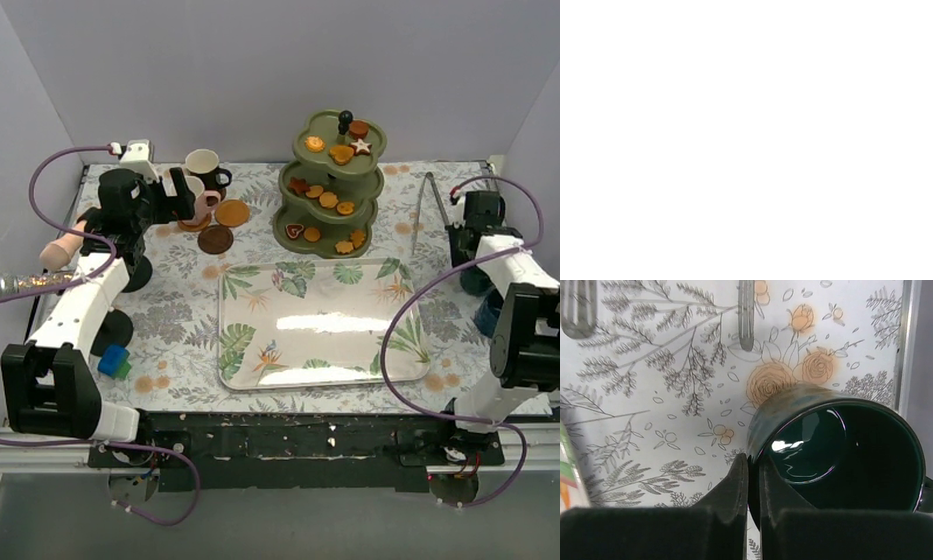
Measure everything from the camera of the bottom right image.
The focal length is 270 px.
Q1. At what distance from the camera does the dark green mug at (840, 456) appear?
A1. 0.203 m.

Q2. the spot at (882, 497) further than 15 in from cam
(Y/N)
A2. N.

